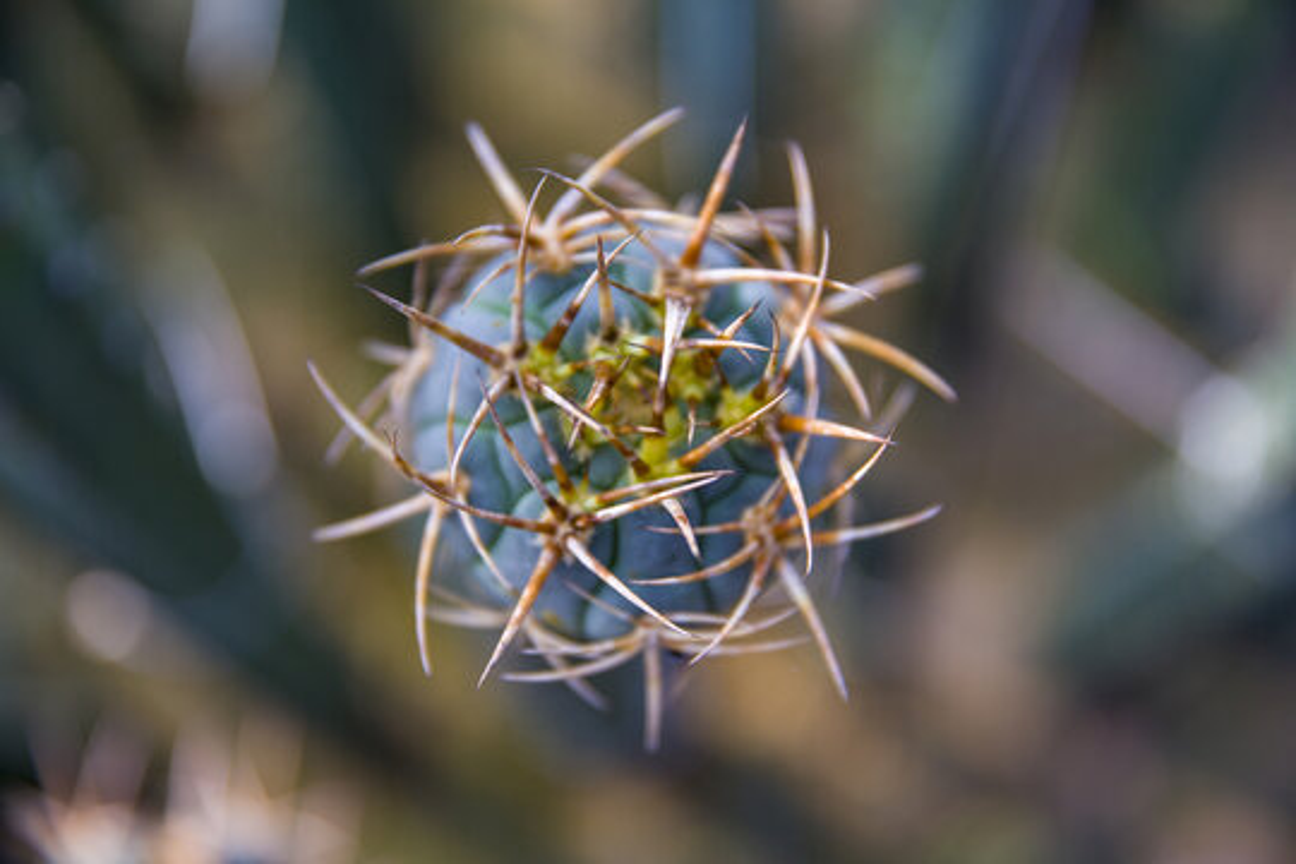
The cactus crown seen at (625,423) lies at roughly 22.2 cm from the camera.
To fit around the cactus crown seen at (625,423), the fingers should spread 7.5 cm.
